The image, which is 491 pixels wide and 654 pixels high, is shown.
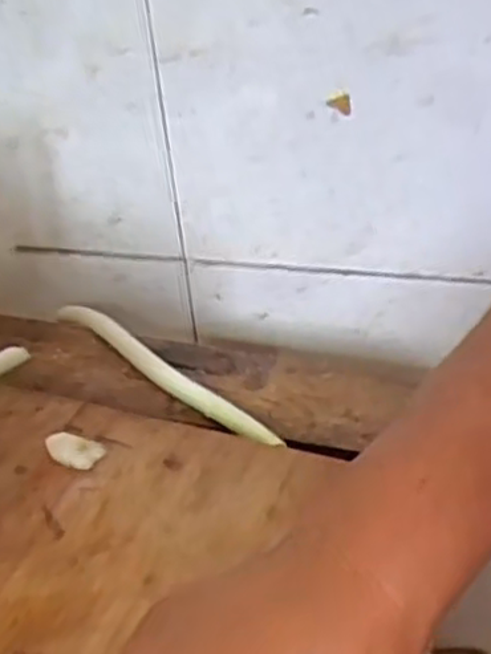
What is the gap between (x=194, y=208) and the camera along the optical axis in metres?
0.56

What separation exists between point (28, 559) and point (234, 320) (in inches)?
9.39

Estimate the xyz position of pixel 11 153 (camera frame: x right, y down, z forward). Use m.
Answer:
(-0.142, -0.105, 0.552)

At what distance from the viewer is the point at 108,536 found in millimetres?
426

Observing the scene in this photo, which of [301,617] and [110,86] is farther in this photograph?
[110,86]

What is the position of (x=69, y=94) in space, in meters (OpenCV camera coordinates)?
(-0.101, -0.133, 0.524)

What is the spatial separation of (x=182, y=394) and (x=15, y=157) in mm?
178

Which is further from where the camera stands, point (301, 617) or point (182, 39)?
point (182, 39)

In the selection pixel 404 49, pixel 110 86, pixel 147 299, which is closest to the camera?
pixel 404 49

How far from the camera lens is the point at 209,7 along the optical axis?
0.47m

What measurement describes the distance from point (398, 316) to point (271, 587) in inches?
13.60

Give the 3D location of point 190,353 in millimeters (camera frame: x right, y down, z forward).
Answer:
(-34, 17, 547)

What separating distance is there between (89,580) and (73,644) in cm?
3.1

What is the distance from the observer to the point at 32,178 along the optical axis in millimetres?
560

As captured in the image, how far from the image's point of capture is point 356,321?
1.929 feet

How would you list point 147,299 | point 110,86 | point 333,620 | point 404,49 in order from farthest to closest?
point 147,299, point 110,86, point 404,49, point 333,620

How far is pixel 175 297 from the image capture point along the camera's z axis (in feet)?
1.97

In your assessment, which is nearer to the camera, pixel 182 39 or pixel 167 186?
pixel 182 39

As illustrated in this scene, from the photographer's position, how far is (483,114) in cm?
48.0

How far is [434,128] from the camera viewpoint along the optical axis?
0.49m

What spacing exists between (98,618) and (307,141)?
28.2 cm

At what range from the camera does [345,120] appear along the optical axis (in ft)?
1.64

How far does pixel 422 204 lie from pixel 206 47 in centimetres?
15.3
